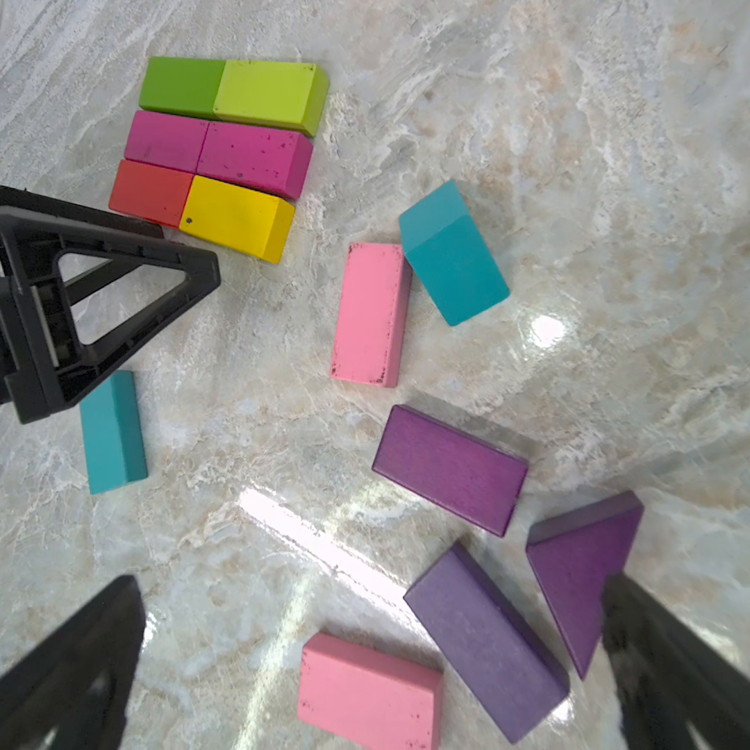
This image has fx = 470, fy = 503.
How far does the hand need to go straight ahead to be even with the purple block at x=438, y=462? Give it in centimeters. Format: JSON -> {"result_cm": 8.8}
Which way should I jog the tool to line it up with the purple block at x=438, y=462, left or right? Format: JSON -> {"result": "right"}
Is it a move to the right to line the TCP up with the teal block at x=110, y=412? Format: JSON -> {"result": false}
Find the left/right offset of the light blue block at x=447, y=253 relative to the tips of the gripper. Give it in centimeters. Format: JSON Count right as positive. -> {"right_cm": 2.6}
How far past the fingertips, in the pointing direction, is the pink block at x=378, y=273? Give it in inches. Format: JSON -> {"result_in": 5.4}
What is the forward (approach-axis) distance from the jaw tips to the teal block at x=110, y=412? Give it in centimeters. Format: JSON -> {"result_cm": 15.2}
